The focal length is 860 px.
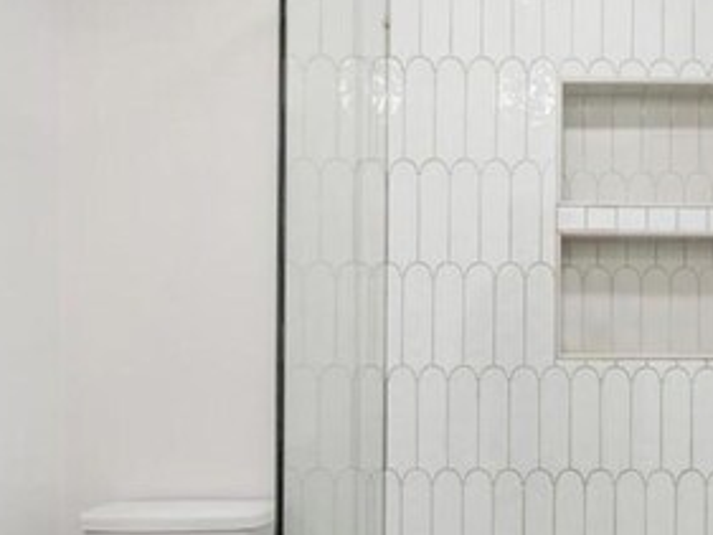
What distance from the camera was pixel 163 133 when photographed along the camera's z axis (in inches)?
94.6

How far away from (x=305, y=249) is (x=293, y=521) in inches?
15.1

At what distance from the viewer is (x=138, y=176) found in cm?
241

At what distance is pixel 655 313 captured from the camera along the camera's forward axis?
4.81 ft

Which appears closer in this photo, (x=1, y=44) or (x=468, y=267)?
(x=468, y=267)

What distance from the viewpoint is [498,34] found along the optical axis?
1590 mm

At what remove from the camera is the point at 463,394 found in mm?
1585

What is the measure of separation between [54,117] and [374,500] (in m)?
1.40

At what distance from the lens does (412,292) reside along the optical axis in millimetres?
1658

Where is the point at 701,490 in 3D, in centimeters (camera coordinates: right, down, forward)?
(60, 39, 138)

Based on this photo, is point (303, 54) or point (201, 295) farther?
point (201, 295)

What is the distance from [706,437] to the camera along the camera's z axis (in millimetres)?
1389

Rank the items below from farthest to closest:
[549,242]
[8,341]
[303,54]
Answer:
[8,341], [549,242], [303,54]

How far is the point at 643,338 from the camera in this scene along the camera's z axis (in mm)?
1469

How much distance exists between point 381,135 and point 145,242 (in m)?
0.95

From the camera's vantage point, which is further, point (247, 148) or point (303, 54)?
point (247, 148)

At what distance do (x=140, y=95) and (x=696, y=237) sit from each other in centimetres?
154

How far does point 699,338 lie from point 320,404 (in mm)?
666

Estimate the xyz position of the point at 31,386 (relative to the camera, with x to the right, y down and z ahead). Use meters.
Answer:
(-0.77, 0.30, 2.28)

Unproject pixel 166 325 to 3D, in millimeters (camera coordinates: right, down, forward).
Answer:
(-473, 159, 2354)

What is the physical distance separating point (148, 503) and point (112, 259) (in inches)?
24.8

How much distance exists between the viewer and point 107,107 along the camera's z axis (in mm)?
2438

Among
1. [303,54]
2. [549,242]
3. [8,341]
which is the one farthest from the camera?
[8,341]
